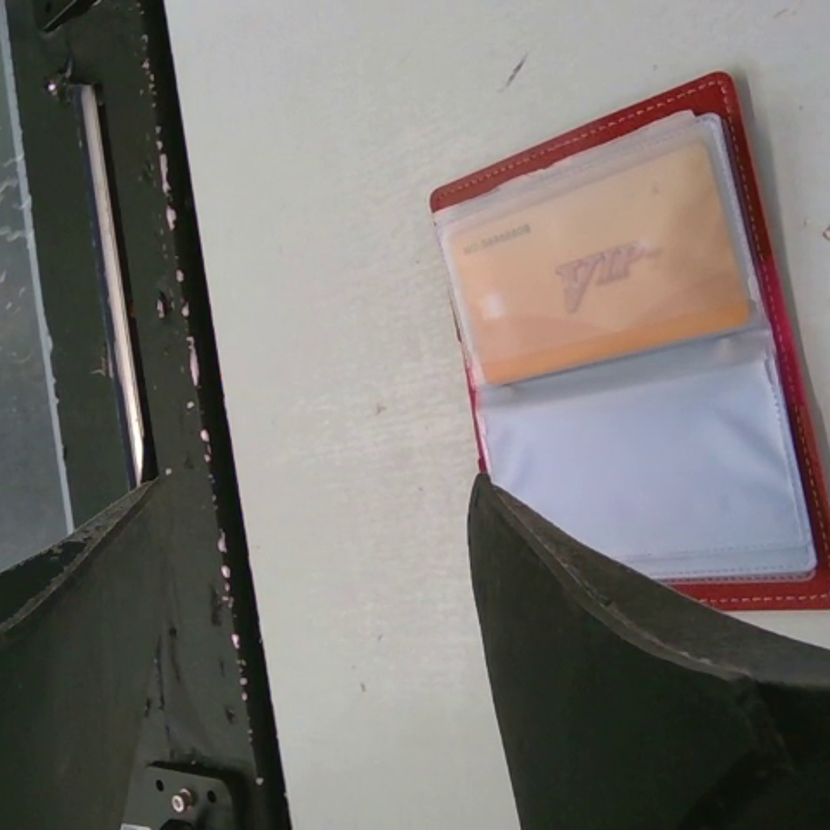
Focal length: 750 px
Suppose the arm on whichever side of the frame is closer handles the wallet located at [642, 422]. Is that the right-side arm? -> yes
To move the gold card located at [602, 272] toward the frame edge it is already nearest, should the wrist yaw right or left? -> left
